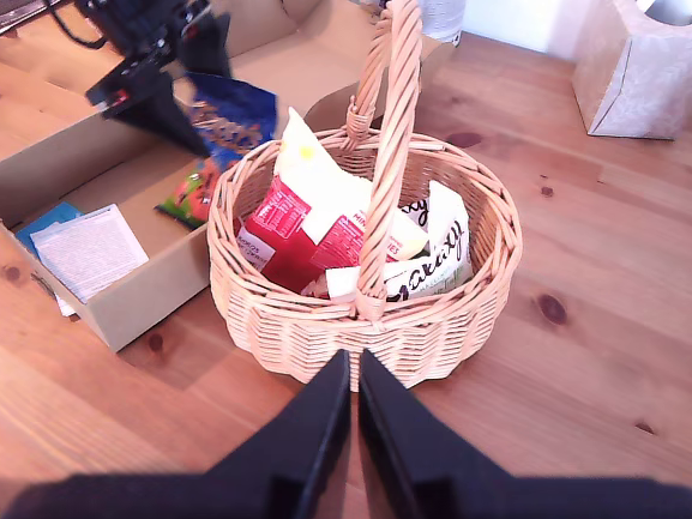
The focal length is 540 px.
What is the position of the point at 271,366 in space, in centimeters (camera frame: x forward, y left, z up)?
(39.2, 5.4, -7.7)

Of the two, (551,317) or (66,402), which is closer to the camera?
(66,402)

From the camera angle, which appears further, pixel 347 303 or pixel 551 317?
pixel 551 317

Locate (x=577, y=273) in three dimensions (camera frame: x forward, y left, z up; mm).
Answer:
(494, -209, -13)

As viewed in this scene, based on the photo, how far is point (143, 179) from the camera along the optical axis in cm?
55.7

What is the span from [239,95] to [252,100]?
0.048 feet

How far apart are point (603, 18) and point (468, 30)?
208 mm

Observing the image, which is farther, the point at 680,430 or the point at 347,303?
the point at 680,430

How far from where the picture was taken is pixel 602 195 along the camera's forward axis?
558 mm

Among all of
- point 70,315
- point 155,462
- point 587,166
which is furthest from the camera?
point 587,166

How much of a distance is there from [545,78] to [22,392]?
66.0 centimetres

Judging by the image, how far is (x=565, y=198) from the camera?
555 millimetres

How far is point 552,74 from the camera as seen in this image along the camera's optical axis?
696mm

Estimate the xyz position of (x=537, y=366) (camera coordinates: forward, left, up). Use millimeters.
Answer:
(435, -153, -85)

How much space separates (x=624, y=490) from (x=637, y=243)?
525 mm

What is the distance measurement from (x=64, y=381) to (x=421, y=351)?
0.904ft

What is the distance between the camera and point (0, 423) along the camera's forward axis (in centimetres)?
39.8

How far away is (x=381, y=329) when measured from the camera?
1.047 ft

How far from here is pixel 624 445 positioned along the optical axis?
0.397 m

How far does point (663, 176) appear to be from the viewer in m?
0.577

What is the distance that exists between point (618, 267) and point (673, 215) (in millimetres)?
102

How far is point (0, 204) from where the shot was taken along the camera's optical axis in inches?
19.04

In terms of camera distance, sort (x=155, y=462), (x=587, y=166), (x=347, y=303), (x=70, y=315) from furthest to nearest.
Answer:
(x=587, y=166), (x=70, y=315), (x=155, y=462), (x=347, y=303)
